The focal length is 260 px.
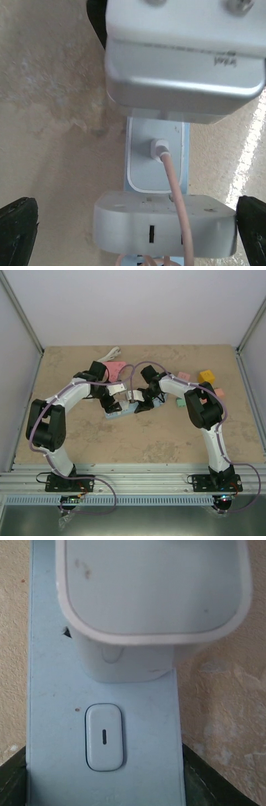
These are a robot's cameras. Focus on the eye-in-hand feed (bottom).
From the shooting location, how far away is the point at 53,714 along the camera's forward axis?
73mm

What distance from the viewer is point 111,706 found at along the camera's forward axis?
0.242 ft

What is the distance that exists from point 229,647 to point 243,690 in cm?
1.8

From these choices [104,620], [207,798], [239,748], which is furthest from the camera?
[239,748]

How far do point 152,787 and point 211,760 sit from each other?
0.130 ft

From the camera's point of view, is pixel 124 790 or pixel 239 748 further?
pixel 239 748

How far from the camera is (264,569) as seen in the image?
4.73 inches

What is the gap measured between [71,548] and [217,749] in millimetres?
93

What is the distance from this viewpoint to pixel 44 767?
7.1 centimetres

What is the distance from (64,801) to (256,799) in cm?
7.4

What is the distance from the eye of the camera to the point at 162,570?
0.037 metres

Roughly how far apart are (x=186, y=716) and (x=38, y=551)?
8.0 centimetres

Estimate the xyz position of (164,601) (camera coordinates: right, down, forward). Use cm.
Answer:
(0.4, -1.0, 3.7)

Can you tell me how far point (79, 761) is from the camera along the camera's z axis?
0.072 metres

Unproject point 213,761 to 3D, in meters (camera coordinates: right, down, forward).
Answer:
(0.030, 0.034, 0.104)

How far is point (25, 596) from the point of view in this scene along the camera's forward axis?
105 millimetres

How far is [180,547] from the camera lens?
3.8cm

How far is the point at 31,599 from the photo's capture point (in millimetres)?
77

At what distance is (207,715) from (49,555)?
8.2 centimetres

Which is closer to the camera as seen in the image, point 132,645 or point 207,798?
point 132,645

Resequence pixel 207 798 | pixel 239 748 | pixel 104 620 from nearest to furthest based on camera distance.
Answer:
1. pixel 104 620
2. pixel 207 798
3. pixel 239 748

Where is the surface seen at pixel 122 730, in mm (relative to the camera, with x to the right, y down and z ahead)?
(-3, 16, 74)
